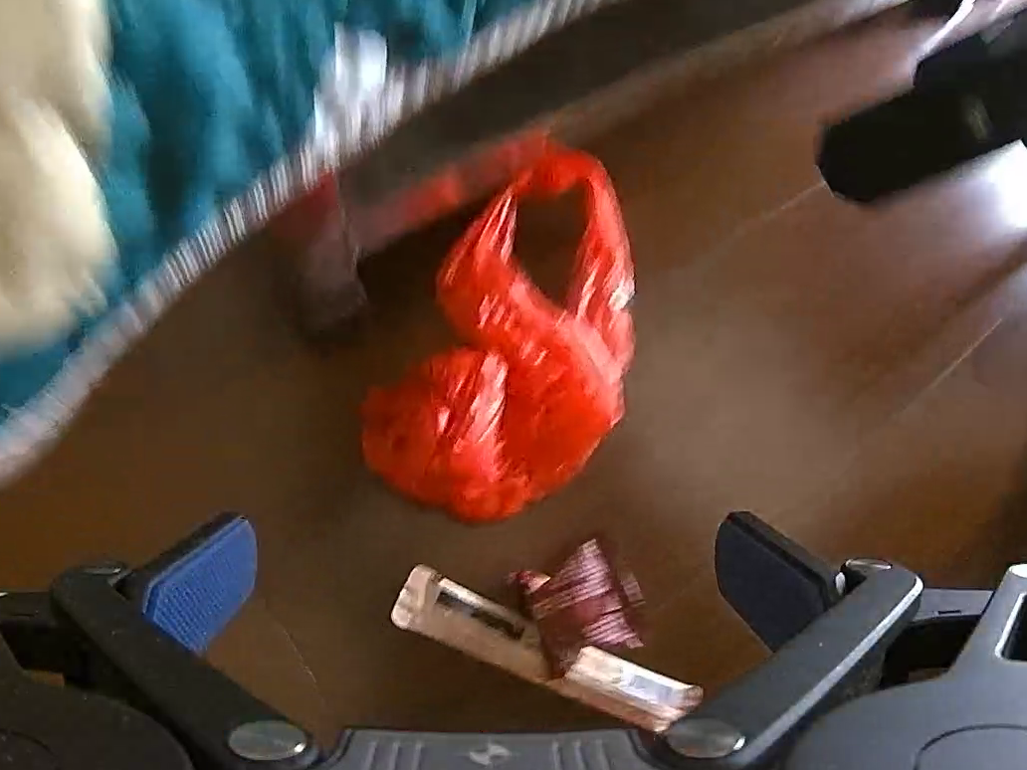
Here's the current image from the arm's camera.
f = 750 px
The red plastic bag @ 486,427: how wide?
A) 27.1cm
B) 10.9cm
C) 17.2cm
B)

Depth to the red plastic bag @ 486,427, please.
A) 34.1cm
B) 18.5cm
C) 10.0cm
A)

